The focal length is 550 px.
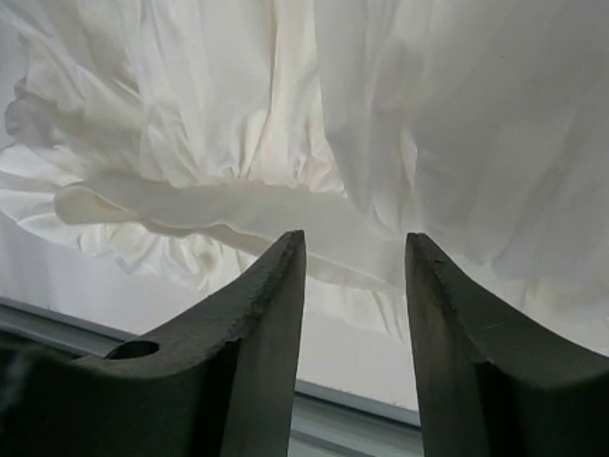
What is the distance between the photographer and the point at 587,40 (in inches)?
7.75

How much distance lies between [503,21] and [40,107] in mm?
271

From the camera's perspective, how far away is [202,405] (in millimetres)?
66

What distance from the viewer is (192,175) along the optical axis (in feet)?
1.011

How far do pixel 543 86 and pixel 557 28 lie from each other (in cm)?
2.2

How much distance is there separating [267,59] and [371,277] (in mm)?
116

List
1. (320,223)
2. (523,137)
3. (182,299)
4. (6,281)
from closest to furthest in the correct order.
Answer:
(523,137) < (320,223) < (182,299) < (6,281)

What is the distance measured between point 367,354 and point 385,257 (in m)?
0.083

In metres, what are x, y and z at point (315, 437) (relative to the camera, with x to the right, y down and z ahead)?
(0.008, 0.140, 0.372)

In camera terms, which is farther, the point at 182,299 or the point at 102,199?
the point at 182,299

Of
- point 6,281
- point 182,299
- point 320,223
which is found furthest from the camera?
point 6,281

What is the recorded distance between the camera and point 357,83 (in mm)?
242

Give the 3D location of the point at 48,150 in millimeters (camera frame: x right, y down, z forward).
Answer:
(-144, -45, 324)

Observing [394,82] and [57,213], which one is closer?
[394,82]

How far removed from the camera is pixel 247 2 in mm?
252

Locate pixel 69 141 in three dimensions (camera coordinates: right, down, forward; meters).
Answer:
(-0.134, -0.050, 0.327)

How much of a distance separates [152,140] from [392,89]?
148 mm

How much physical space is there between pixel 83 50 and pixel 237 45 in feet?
0.406

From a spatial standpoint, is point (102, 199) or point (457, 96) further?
point (102, 199)

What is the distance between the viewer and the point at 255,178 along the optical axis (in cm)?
30.1

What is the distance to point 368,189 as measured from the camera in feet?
0.847

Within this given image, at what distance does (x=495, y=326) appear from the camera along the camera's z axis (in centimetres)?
8.4

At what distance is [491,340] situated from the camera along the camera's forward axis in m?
0.078
